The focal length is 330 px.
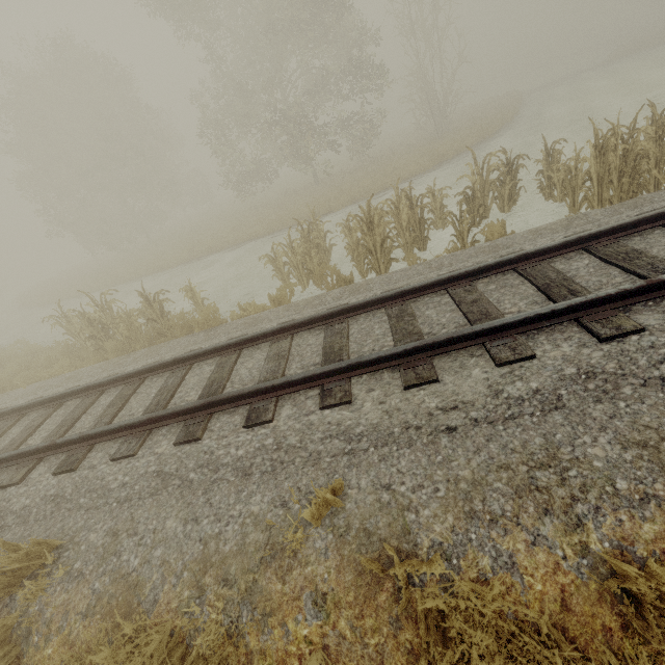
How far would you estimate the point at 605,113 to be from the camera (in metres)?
15.4

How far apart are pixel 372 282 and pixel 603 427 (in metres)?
4.64

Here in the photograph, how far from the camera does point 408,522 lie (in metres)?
2.69

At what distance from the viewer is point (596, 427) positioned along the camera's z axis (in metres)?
2.78

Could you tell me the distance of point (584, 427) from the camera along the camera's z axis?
2812mm

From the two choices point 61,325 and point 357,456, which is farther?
point 61,325

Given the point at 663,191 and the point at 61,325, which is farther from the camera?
the point at 61,325

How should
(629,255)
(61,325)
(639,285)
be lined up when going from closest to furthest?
(639,285)
(629,255)
(61,325)

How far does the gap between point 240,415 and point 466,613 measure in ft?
10.1

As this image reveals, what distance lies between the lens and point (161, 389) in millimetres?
5578

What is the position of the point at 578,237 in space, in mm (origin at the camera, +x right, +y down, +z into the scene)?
(3479, -1346, 4707)

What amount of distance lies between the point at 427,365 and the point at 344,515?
182 centimetres

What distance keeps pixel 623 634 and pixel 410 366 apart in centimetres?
251

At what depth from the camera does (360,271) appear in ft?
28.0

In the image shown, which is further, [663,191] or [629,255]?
[663,191]

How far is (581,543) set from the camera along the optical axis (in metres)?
2.28

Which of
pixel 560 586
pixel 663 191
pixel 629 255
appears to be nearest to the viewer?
pixel 560 586

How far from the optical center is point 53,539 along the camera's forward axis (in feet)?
11.8

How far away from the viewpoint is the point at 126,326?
28.0 ft

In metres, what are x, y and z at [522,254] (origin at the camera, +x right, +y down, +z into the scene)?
(2.77, -1.15, 4.86)

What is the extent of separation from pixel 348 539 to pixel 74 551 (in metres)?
3.10
